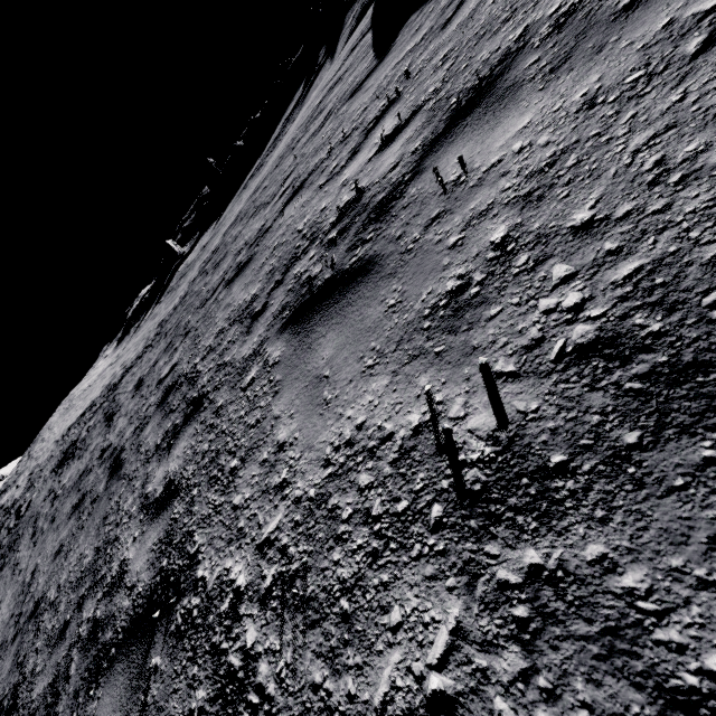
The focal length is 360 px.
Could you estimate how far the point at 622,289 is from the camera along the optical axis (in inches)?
41.2

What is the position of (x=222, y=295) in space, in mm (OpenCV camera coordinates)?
(-2401, -1097, 6324)

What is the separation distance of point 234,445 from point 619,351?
2512 millimetres

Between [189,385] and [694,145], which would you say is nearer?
[694,145]

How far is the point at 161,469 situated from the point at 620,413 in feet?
14.4

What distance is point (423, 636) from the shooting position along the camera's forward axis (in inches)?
39.8

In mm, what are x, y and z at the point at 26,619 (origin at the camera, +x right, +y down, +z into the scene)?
(-5697, 4486, 6148)

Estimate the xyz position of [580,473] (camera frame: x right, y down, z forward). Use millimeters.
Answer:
(562, 293, 907)

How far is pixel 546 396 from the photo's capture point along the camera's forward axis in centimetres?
107

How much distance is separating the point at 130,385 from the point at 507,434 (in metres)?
13.8

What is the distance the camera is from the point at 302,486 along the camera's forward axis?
1.80 m

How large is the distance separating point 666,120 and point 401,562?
173cm

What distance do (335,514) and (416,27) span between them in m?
6.83

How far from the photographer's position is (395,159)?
308cm

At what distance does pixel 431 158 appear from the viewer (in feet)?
8.27

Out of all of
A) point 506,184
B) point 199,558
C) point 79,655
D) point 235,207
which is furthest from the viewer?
point 235,207

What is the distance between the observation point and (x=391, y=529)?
127 cm

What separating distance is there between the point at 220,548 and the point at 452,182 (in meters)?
2.57

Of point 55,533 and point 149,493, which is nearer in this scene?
point 149,493

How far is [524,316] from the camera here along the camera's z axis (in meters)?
1.27

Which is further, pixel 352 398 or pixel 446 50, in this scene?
pixel 446 50

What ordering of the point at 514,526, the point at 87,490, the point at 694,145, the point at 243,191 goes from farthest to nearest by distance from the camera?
the point at 243,191, the point at 87,490, the point at 694,145, the point at 514,526

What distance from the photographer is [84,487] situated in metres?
8.18
